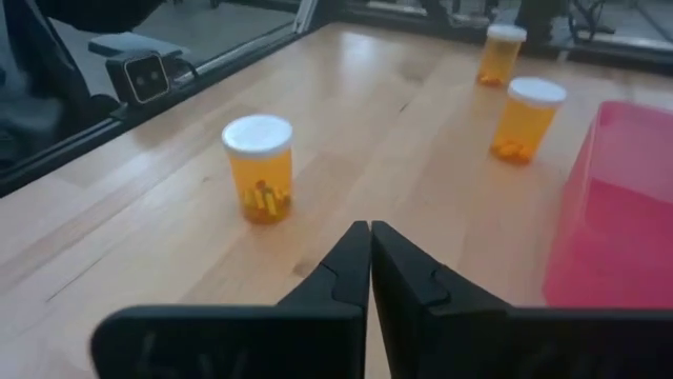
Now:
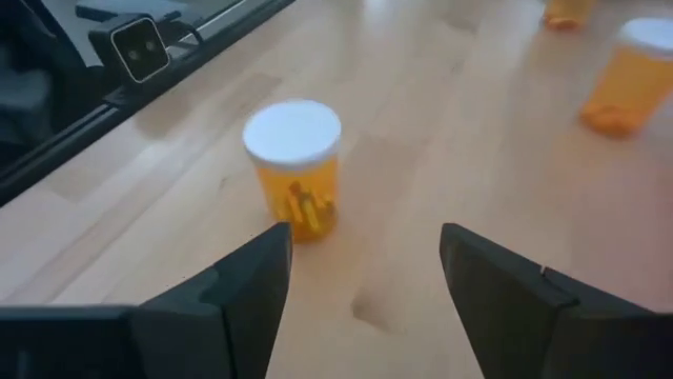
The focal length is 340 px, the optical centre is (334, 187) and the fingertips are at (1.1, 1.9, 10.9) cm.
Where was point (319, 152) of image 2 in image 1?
[277, 145]
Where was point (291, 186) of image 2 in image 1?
[258, 183]
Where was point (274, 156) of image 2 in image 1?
[243, 148]
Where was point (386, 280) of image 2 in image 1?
[322, 252]
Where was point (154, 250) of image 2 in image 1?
[143, 225]
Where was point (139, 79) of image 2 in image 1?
[142, 100]
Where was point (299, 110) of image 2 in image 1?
[265, 120]
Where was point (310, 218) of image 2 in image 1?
[270, 206]
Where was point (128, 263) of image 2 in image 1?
[121, 233]
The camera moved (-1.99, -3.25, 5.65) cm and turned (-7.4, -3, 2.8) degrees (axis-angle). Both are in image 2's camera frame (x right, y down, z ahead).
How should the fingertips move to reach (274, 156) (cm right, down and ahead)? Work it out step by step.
In image 1: (243, 148)
Lens distortion: small
Corrected for the turn = (243, 148) rotated by (7.4, 3, -2.8) degrees = (257, 108)
Shift in y = 108 - 156 = -48 px
Pixels from centre = 108 - 187 = -79 px
Depth = (focal length * move down - pixels from centre * move ahead) / shift = (340 * (-3.25) - (-79) * 5.65) / (-48) = (-1105 - (-446.35)) / (-48) = -658.65 / (-48) = 13.7 cm
Right of the camera = (x - centre x) * depth / focal length = (274 - 334) * 13.7 / 340 = -2.4 cm
Down from the camera = (y - centre y) * depth / focal length = (156 - 187) * 13.7 / 340 = -1.2 cm
Offset = (right, down, depth) - fingertips = (-2.4, -1.2, 13.7) - (1.1, 1.9, 10.9) = (-3.5, -3.1, 2.8) cm
Between the fingers? no
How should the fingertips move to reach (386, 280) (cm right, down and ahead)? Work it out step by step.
In image 1: (322, 252)
Lens distortion: small
Corrected for the turn = (322, 252) rotated by (7.4, 3, -2.8) degrees = (342, 207)
Shift in y = 207 - 280 = -73 px
Pixels from centre = 207 - 187 = 20 px
Depth = (focal length * move down - pixels from centre * move ahead) / shift = (340 * (-3.25) - 20 * 5.65) / (-73) = (-1105 - 113) / (-73) = -1218 / (-73) = 16.7 cm
Right of the camera = (x - centre x) * depth / focal length = (386 - 334) * 16.7 / 340 = 2.6 cm
Down from the camera = (y - centre y) * depth / focal length = (280 - 187) * 16.7 / 340 = 4.6 cm
Offset = (right, down, depth) - fingertips = (2.6, 4.6, 16.7) - (1.1, 1.9, 10.9) = (1.5, 2.7, 5.8) cm
Between the fingers? no
